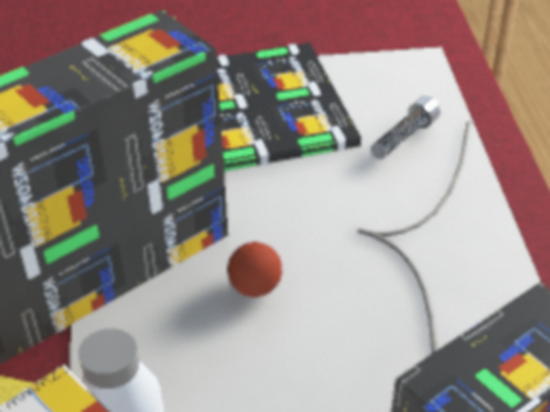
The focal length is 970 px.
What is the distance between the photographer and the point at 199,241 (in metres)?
0.719

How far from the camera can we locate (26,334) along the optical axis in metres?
0.649

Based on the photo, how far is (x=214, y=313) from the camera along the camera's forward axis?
2.232 ft

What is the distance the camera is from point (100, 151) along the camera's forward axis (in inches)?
23.99

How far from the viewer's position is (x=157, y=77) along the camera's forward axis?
1.999ft

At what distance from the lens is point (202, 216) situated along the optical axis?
2.315 feet

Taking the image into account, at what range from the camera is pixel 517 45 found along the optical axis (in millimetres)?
2529
